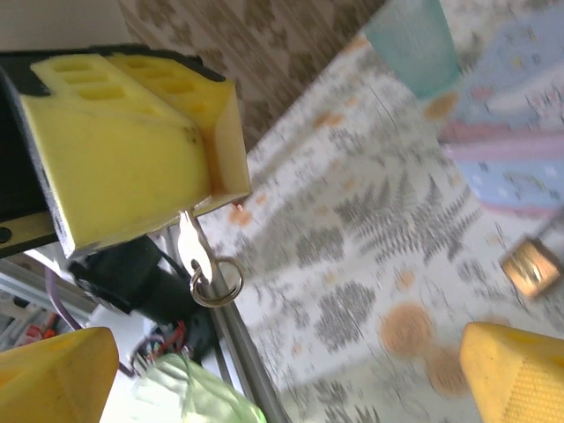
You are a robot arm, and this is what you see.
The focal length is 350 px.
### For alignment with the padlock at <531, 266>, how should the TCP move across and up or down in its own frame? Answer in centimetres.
You'd move 14 centimetres to the right and 4 centimetres down.

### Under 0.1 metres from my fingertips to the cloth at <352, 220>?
nope

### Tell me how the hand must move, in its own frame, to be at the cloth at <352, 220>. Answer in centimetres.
Measured from the fingertips in the gripper's frame, the cloth at <352, 220> lies 7 centimetres to the right, 9 centimetres down and 25 centimetres forward.

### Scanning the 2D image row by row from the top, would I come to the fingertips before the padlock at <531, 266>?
Nope.

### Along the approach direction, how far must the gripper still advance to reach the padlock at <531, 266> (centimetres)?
10 centimetres from the fingertips.

